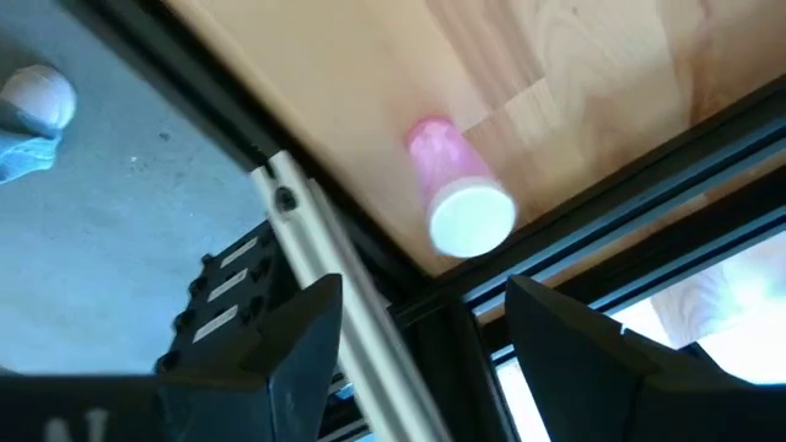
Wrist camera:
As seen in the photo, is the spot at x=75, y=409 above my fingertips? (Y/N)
N
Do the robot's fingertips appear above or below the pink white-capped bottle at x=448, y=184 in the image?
below
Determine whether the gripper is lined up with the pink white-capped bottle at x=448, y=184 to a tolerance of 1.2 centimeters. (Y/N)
N
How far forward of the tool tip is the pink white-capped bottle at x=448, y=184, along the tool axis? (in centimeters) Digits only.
2.1
